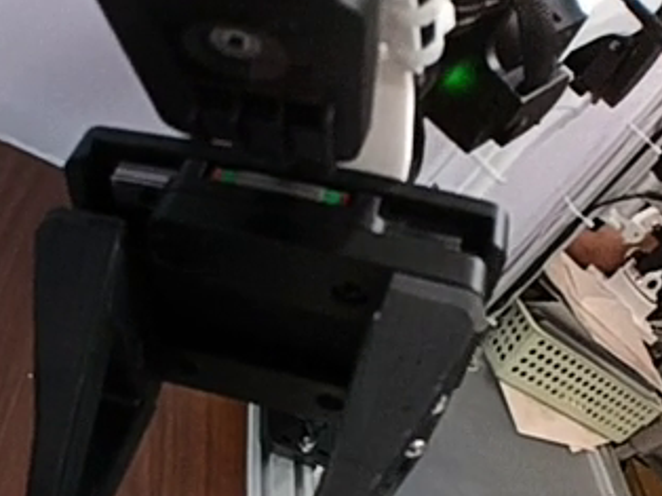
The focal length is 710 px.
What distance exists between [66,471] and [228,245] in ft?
0.18

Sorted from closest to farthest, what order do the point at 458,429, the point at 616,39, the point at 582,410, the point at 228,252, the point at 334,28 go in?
the point at 334,28, the point at 228,252, the point at 616,39, the point at 458,429, the point at 582,410

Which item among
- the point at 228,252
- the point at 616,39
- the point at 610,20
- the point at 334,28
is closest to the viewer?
the point at 334,28

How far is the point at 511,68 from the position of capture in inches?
9.69

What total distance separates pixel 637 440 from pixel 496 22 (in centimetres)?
198.0

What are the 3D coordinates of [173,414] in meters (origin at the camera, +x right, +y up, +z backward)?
(-0.113, -0.120, -0.496)

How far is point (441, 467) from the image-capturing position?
642 millimetres

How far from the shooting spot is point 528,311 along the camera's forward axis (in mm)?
805

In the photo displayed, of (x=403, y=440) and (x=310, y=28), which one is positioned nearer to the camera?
(x=310, y=28)

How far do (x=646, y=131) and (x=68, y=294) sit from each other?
2.372 feet

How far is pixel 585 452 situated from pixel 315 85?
2.827ft

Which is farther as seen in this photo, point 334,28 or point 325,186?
point 325,186

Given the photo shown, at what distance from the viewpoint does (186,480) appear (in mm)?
455

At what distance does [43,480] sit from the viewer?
0.12 m

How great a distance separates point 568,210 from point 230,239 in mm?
696

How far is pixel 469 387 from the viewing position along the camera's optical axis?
0.79 m

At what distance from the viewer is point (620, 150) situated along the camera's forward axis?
2.423 feet

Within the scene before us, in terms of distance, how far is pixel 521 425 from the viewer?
0.79 metres

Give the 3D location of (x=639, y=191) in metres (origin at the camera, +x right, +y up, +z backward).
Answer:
(0.350, 0.071, -0.758)

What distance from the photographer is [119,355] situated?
0.15m

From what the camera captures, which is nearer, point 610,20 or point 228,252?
point 228,252

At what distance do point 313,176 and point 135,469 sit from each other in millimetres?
347

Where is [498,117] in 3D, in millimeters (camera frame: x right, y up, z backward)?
(61, 48, -251)
